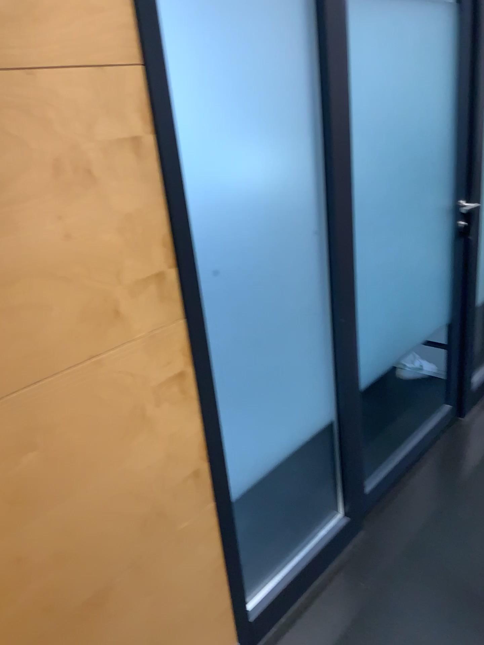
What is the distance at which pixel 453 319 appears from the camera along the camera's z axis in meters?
2.30

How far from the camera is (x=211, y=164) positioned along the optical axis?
1.17 metres

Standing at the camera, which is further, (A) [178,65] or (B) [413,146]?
(B) [413,146]

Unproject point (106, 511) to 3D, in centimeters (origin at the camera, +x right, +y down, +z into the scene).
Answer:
(-28, 40, 109)

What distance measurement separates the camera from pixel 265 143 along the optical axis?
1.27 meters

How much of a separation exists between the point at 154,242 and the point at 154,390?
31cm

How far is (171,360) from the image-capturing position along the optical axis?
3.79 feet

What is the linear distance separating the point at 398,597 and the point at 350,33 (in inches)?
66.5

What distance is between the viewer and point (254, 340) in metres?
1.38

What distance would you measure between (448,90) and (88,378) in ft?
5.63

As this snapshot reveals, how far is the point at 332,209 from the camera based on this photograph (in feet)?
4.97

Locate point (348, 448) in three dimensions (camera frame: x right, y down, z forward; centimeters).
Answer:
(36, 45, 180)

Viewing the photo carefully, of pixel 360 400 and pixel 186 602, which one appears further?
pixel 360 400

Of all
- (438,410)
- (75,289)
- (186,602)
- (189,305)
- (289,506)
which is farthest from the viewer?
(438,410)

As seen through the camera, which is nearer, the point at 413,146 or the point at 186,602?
the point at 186,602

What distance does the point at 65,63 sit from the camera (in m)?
0.88

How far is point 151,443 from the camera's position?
3.78 ft

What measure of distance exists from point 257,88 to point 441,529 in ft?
5.34

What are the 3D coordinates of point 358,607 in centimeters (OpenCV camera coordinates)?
(37, 91, 167)

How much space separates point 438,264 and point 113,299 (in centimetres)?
156

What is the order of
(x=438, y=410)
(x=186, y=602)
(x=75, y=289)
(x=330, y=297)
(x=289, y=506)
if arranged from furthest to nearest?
(x=438, y=410) > (x=289, y=506) > (x=330, y=297) > (x=186, y=602) > (x=75, y=289)

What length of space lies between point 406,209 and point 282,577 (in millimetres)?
1303

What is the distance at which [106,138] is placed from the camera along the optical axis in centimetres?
95
